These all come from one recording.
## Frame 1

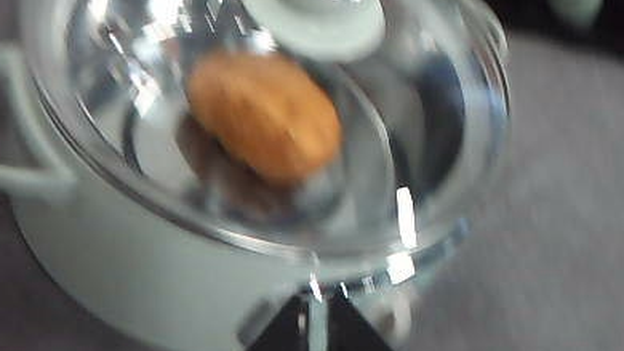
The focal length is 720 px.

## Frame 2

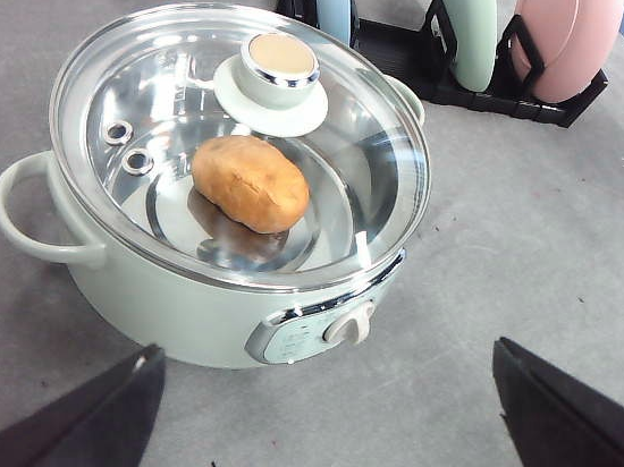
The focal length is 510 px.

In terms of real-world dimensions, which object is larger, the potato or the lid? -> The lid
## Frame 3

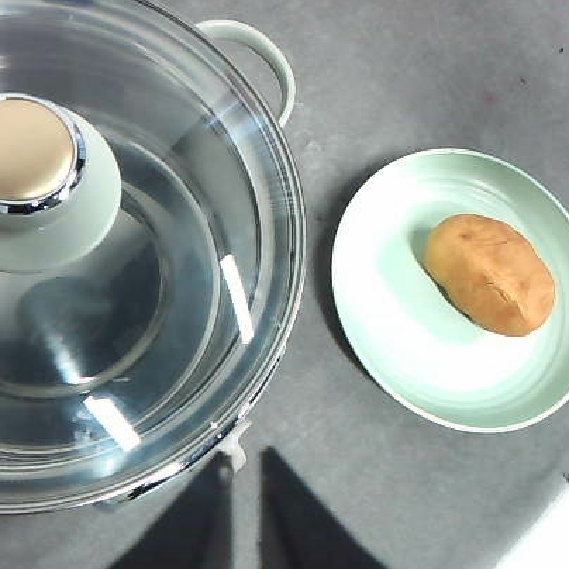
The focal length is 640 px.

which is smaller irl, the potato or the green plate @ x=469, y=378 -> The potato
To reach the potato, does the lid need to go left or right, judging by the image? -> Right
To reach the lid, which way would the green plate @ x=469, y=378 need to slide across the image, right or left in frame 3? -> Left
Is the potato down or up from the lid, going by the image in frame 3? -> Up
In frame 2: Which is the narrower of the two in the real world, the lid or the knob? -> The knob
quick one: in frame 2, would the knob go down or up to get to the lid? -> Up
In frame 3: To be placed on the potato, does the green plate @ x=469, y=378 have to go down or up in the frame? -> Up
